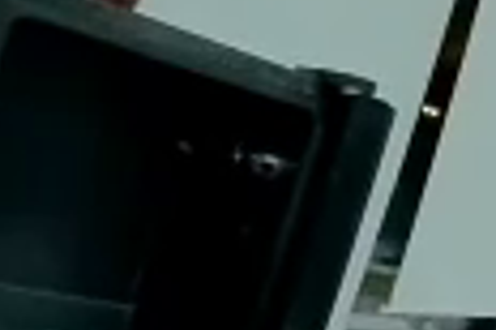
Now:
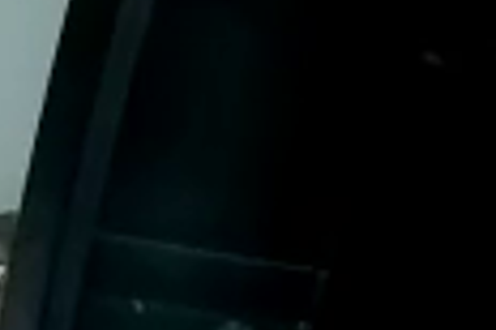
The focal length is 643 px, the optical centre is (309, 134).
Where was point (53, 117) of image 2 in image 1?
out of view
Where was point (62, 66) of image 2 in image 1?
out of view
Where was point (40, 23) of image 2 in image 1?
out of view
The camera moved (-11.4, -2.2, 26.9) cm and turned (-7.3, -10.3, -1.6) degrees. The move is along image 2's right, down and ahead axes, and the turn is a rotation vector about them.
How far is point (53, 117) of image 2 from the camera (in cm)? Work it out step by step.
Match in image 1: out of view, so can't triangulate
Estimated depth ≈ 27.0 cm
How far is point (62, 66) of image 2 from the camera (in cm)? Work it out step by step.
Match in image 1: out of view, so can't triangulate
Estimated depth ≈ 26.5 cm
